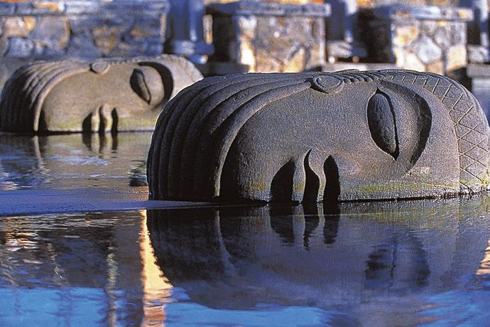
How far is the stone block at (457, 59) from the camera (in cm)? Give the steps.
Edge pixels: (456, 44), (456, 68)
Real size ~ 30.6 cm
Apparent size = 68 - 44 = 24 px
Focal length ~ 990 px
Depth = focal length * real size / apparent size = 990 * 30.6 / 24 = 1262.2 cm
